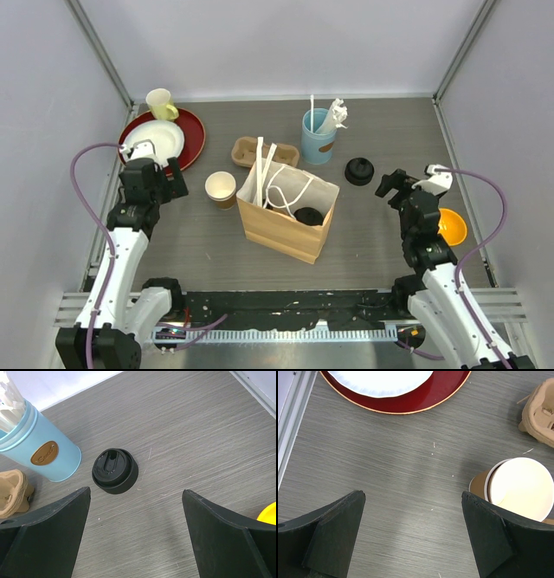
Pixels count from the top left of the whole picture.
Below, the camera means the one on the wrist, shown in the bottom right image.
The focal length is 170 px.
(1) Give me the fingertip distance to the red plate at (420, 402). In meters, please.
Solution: Estimated at 0.218 m.
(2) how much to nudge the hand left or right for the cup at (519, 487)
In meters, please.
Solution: 0.163 m right, approximately.
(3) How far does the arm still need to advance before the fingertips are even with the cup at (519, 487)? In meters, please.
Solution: It's 0.067 m.
